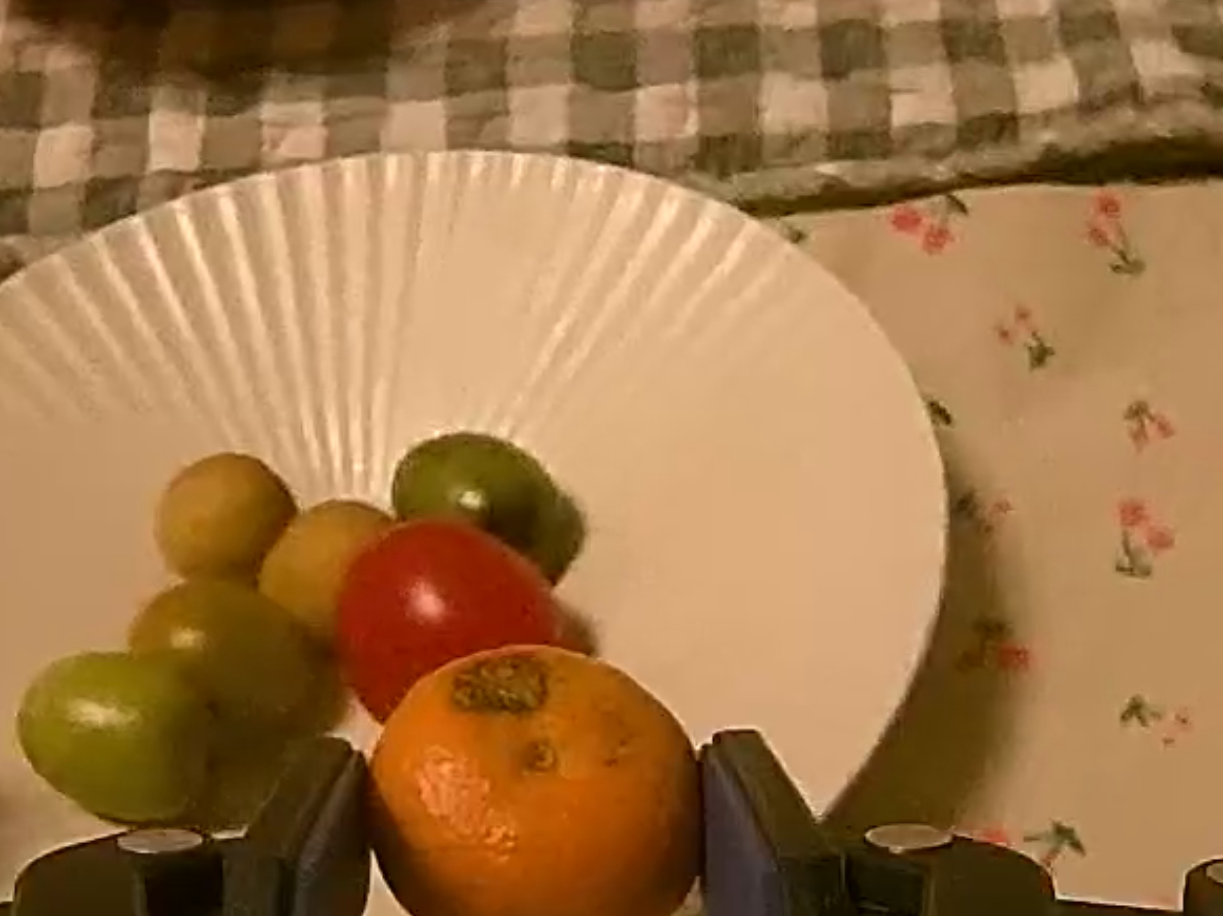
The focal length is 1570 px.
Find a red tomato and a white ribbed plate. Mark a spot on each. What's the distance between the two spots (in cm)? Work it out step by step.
Red tomato: at (436, 589), depth ≈ 25.6 cm
White ribbed plate: at (740, 435), depth ≈ 28.8 cm
Difference across the image ≈ 5.9 cm
Depth difference = 28.8 − 25.6 = 3.2 cm
Distance = √(difference across the image² + depth difference²) = √(5.9² + 3.2²) = 6.7 cm
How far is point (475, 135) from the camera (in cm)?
37.6
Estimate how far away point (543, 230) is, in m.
0.328
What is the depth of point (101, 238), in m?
0.339
